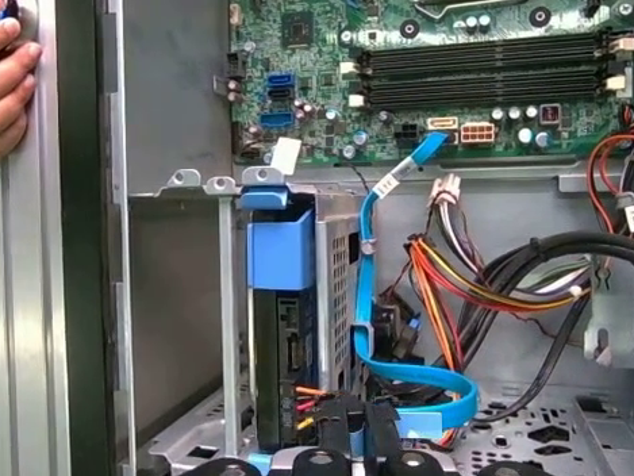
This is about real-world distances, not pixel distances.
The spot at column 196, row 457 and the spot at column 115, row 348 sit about 6 cm from each other.
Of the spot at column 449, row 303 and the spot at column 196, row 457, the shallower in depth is the spot at column 196, row 457.
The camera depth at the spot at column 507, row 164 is 33 cm.
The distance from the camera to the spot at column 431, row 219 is 34 cm.
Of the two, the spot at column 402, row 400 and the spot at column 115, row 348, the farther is the spot at column 402, row 400.
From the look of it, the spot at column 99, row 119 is 21 cm from the camera.
